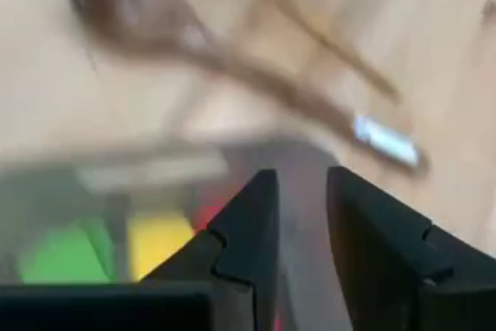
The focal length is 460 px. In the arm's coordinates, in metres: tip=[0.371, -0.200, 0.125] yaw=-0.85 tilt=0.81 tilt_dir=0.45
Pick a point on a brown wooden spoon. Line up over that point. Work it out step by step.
Brown wooden spoon: pixel (133, 9)
Spot straight below the gripper: (204, 250)
Error right in the picture ≈ -0.048 m
Error up in the picture ≈ 0.126 m
Picture right, in the arm's axes = (cos(yaw), sin(yaw)) = (cos(-0.85), sin(-0.85)) = (0.660, -0.751)
Picture up, in the arm's axes = (-sin(yaw), cos(yaw)) = (0.751, 0.660)
Move = error right × picture right + error up × picture up = -0.048 × (0.660, -0.751) + 0.126 × (0.751, 0.660) = (0.063, 0.119) m
Goal = tip + move = (0.371, -0.200) + (0.063, 0.119) = (0.434, -0.081) m
Length of the move = √(0.063² + 0.119²) = 0.135 m
Lined up before moving (within 0.02 m)? 0.135 ≥ 0.02, so no
